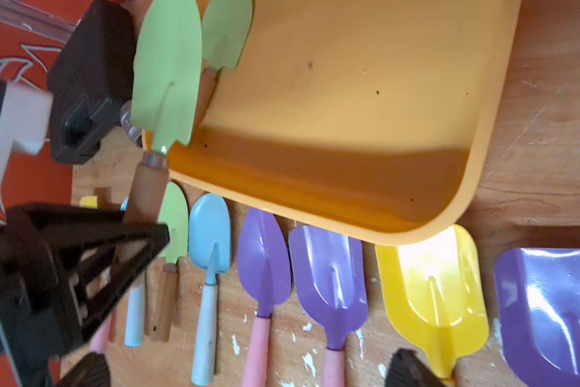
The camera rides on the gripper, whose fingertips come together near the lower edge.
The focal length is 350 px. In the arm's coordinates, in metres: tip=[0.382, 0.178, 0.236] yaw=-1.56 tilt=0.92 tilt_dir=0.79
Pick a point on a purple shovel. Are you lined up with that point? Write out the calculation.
Purple shovel: at (574, 297)
Where the gripper would land if it went straight down: (448, 282)
Gap right in the picture ≈ 0.066 m
Gap up in the picture ≈ -0.002 m
Picture right, in the arm's axes = (cos(yaw), sin(yaw)) = (cos(-1.56), sin(-1.56)) = (0.011, -1.000)
Picture up, in the arm's axes = (-sin(yaw), cos(yaw)) = (1.000, 0.011)
Move = gap right × picture right + gap up × picture up = 0.066 × (0.011, -1.000) + (-0.002) × (1.000, 0.011) = (-0.001, -0.066) m
Goal = tip + move = (0.382, 0.178) + (-0.001, -0.066) = (0.381, 0.112) m
Distance to move = √((-0.001)² + (-0.066)²) = 0.066 m
Lined up (within 0.02 m)? 0.066 ≥ 0.02, so no
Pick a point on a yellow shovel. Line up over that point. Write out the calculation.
Yellow shovel: at (429, 271)
Where the gripper would land if it went straight down: (448, 282)
Gap right in the picture ≈ -0.012 m
Gap up in the picture ≈ 0.006 m
Picture right, in the arm's axes = (cos(yaw), sin(yaw)) = (cos(-1.56), sin(-1.56)) = (0.011, -1.000)
Picture up, in the arm's axes = (-sin(yaw), cos(yaw)) = (1.000, 0.011)
Move = gap right × picture right + gap up × picture up = -0.012 × (0.011, -1.000) + 0.006 × (1.000, 0.011) = (0.006, 0.012) m
Goal = tip + move = (0.382, 0.178) + (0.006, 0.012) = (0.388, 0.190) m
Distance to move = √(0.006² + 0.012²) = 0.013 m
Lined up before the move (within 0.02 m)? 0.013 < 0.02, so yes
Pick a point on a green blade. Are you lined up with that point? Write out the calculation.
Green blade: at (169, 44)
Where the gripper would land if it went straight down: (448, 282)
Gap right in the picture ≈ -0.126 m
Gap up in the picture ≈ 0.151 m
Picture right, in the arm's axes = (cos(yaw), sin(yaw)) = (cos(-1.56), sin(-1.56)) = (0.011, -1.000)
Picture up, in the arm's axes = (-sin(yaw), cos(yaw)) = (1.000, 0.011)
Move = gap right × picture right + gap up × picture up = -0.126 × (0.011, -1.000) + 0.151 × (1.000, 0.011) = (0.150, 0.128) m
Goal = tip + move = (0.382, 0.178) + (0.150, 0.128) = (0.532, 0.306) m
Distance to move = √(0.150² + 0.128²) = 0.197 m
Lined up (within 0.02 m)? 0.197 ≥ 0.02, so no
